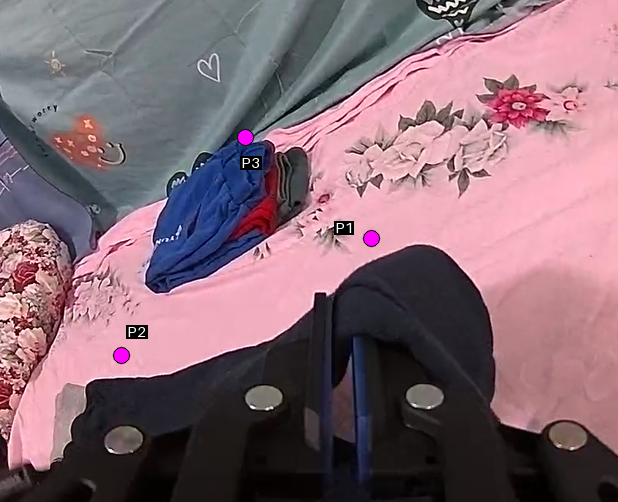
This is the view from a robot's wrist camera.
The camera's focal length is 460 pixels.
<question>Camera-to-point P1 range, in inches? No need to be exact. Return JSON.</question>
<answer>{"result_in": 18}</answer>
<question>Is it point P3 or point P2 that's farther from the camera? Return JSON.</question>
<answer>{"result": "point P3"}</answer>
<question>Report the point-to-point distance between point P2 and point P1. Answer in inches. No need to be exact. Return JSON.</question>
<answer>{"result_in": 16}</answer>
